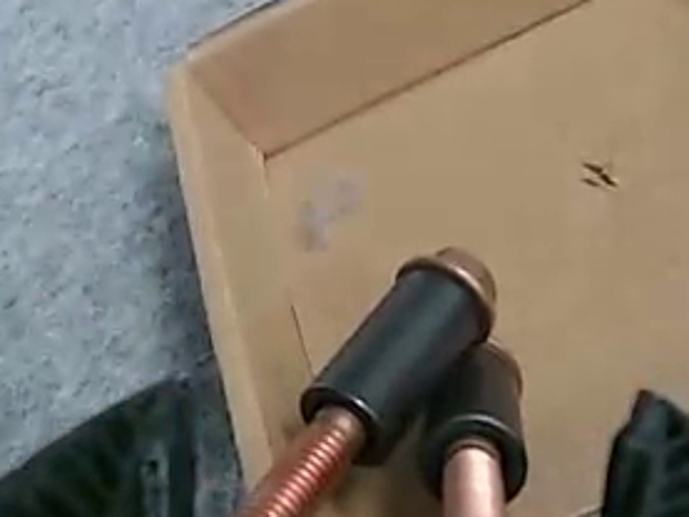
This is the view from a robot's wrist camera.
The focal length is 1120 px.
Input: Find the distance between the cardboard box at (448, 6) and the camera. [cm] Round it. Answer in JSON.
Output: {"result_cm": 28}
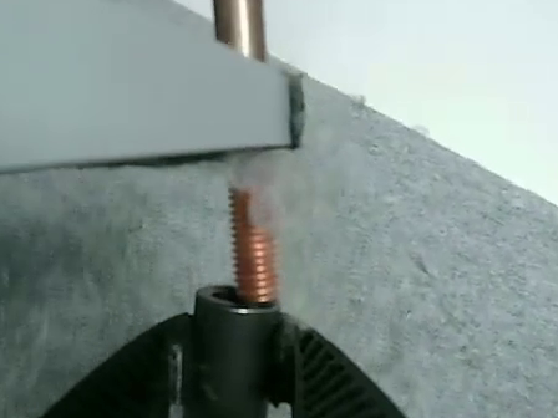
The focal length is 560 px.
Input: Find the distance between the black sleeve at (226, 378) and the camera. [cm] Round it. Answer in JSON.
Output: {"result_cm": 12}
